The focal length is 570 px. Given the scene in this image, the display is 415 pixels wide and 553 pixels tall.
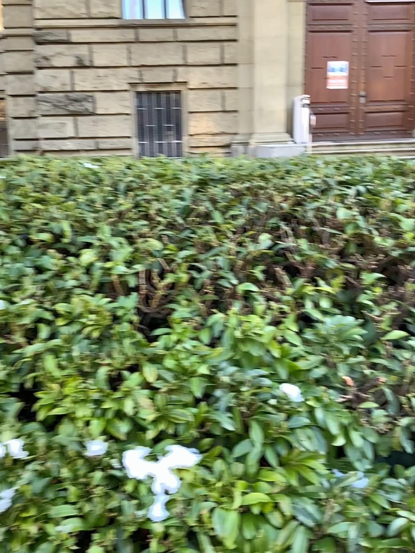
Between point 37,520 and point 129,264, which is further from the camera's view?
point 129,264

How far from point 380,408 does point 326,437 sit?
173mm

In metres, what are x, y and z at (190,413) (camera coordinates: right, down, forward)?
(-0.04, 0.35, 1.44)

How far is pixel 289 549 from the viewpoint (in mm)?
1276

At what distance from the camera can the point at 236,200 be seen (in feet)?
7.52

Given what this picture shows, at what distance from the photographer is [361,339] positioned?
70.8 inches

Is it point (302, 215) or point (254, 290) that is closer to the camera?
point (254, 290)

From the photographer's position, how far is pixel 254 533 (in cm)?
128

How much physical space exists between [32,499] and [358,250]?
1588mm

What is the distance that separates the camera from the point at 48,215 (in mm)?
2039

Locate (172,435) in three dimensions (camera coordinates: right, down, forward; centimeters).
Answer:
(-9, 40, 145)

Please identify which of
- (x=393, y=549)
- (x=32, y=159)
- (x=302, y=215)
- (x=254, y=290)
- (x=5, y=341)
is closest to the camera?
(x=393, y=549)

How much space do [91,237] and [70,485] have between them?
89 cm

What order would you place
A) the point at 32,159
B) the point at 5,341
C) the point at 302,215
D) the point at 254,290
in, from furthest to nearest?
the point at 32,159 > the point at 302,215 > the point at 254,290 > the point at 5,341

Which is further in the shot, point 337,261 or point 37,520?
point 337,261

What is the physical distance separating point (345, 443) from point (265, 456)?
208 millimetres

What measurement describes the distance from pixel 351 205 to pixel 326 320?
0.80 meters

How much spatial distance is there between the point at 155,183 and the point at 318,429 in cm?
125

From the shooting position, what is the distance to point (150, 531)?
50.9 inches

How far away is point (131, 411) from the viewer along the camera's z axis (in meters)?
1.47

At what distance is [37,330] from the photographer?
162cm

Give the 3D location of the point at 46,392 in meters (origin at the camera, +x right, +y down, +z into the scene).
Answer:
(-0.42, 0.30, 1.48)

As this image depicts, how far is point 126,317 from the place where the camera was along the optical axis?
1.70m
